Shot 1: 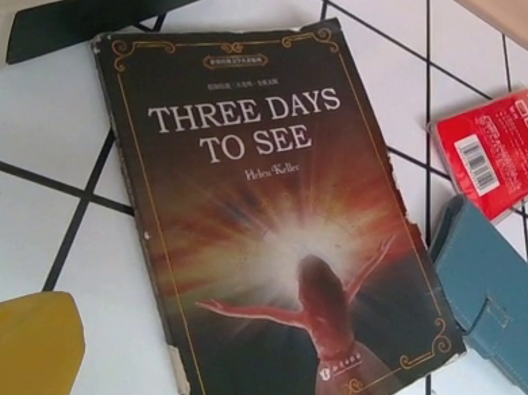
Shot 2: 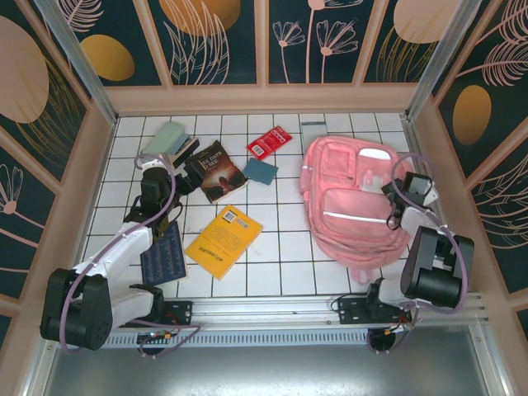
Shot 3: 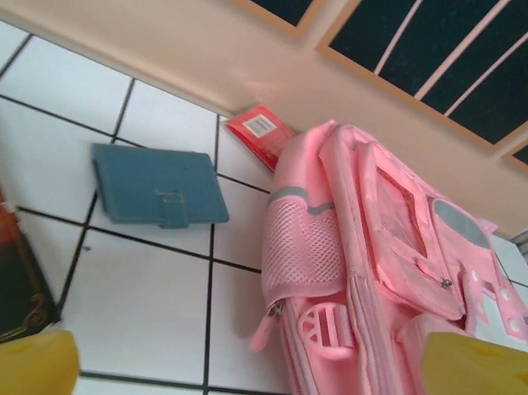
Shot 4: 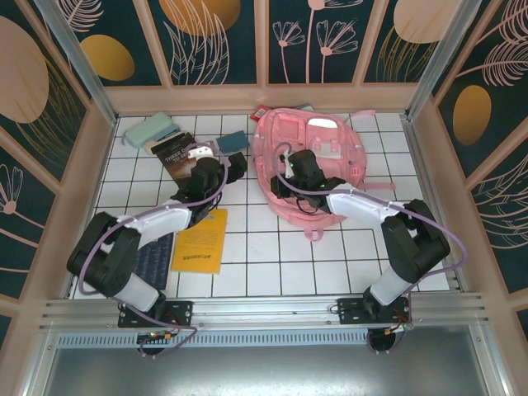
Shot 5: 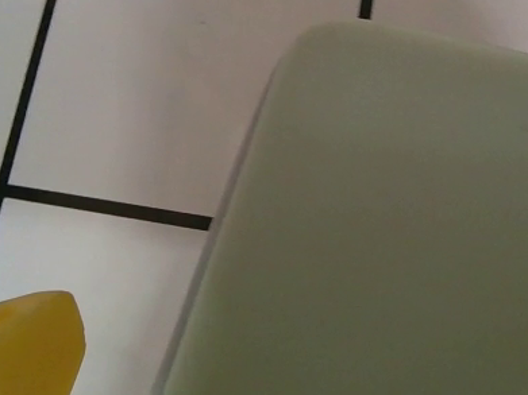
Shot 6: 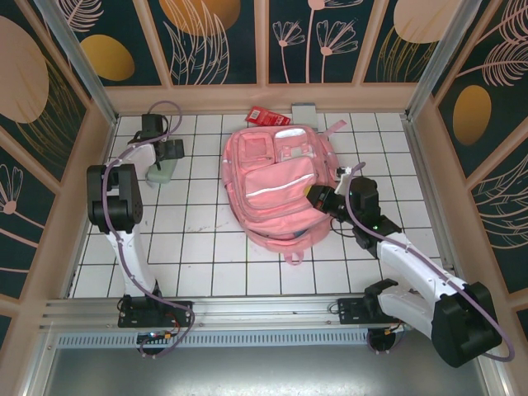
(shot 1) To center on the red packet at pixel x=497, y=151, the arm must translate right.
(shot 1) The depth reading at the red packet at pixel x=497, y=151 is 410 millimeters.
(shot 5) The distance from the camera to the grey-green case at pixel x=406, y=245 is 91 millimeters.
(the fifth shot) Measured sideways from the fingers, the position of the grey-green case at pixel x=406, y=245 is 11 millimeters to the right.
